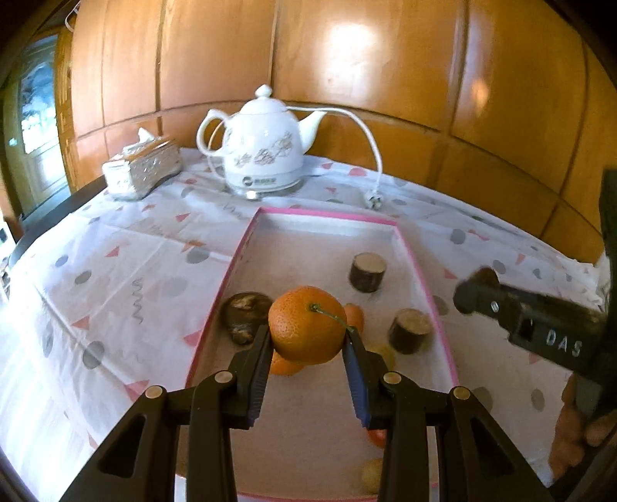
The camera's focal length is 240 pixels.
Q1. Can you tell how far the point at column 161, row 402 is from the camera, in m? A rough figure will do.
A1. approximately 0.06 metres

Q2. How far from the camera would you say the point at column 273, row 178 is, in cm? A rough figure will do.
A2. approximately 37 centimetres

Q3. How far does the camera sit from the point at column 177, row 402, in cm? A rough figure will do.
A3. approximately 6 centimetres

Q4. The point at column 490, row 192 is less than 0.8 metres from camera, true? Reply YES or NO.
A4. YES

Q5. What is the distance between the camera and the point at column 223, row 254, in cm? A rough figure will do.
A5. approximately 27 centimetres

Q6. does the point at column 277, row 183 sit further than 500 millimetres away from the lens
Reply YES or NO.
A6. NO

